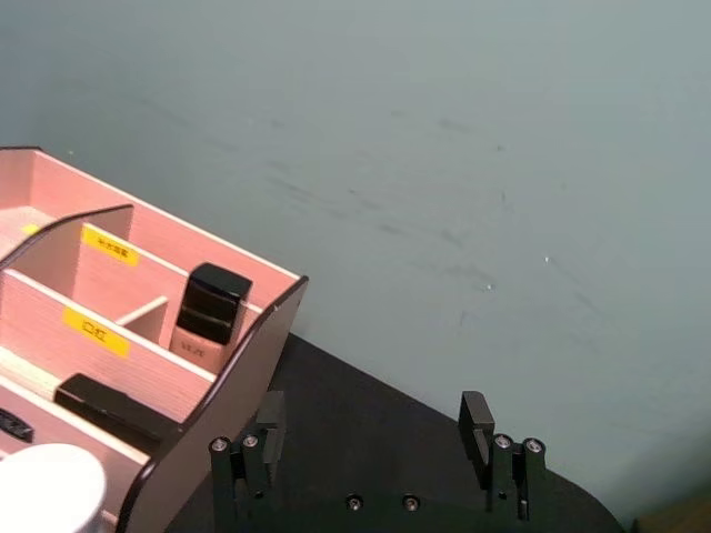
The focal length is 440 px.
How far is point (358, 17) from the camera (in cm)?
42.7
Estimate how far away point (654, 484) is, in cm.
46.5
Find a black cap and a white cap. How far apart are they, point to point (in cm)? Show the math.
Black cap: at (216, 289), depth ~ 27.5 cm
White cap: at (52, 483), depth ~ 13.7 cm
Offset across the image ~ 5.6 cm
Depth offset = 27.5 - 13.7 = 13.8 cm
Straight-line distance = sqrt(offset across the image**2 + depth offset**2) = sqrt(5.6**2 + 13.8**2) = 14.9 cm
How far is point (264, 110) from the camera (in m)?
0.482
